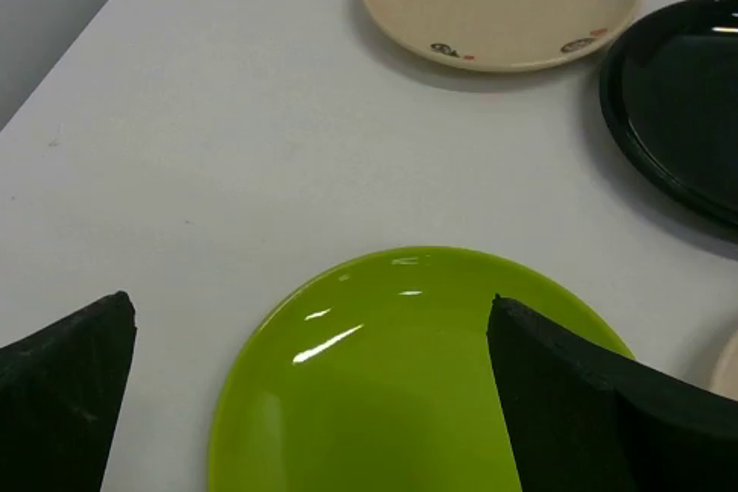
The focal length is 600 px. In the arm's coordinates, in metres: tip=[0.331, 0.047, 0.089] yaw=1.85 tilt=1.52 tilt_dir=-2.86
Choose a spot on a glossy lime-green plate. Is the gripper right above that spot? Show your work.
Glossy lime-green plate: pixel (366, 485)
Where the gripper would land: (334, 421)
Error right in the picture ≈ 0.011 m
Error up in the picture ≈ -0.022 m
Picture right, in the arm's axes = (cos(yaw), sin(yaw)) = (cos(1.85), sin(1.85)) = (-0.276, 0.961)
Picture up, in the arm's axes = (-sin(yaw), cos(yaw)) = (-0.961, -0.276)
Move = error right × picture right + error up × picture up = 0.011 × (-0.276, 0.961) + (-0.022) × (-0.961, -0.276) = (0.018, 0.017) m
Goal = tip + move = (0.331, 0.047) + (0.018, 0.017) = (0.349, 0.064) m
Length of the move = √(0.018² + 0.017²) = 0.025 m
Lined up (within 0.02 m)? 0.025 ≥ 0.02, so no
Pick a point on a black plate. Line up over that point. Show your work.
Black plate: pixel (709, 85)
Where the gripper would land: (334, 421)
Error right in the picture ≈ 0.182 m
Error up in the picture ≈ 0.153 m
Picture right, in the arm's axes = (cos(yaw), sin(yaw)) = (cos(1.85), sin(1.85)) = (-0.276, 0.961)
Picture up, in the arm's axes = (-sin(yaw), cos(yaw)) = (-0.961, -0.276)
Move = error right × picture right + error up × picture up = 0.182 × (-0.276, 0.961) + 0.153 × (-0.961, -0.276) = (-0.197, 0.133) m
Goal = tip + move = (0.331, 0.047) + (-0.197, 0.133) = (0.134, 0.180) m
Length of the move = √((-0.197)² + 0.133²) = 0.238 m
Lined up before moving (within 0.02 m)? 0.238 ≥ 0.02, so no
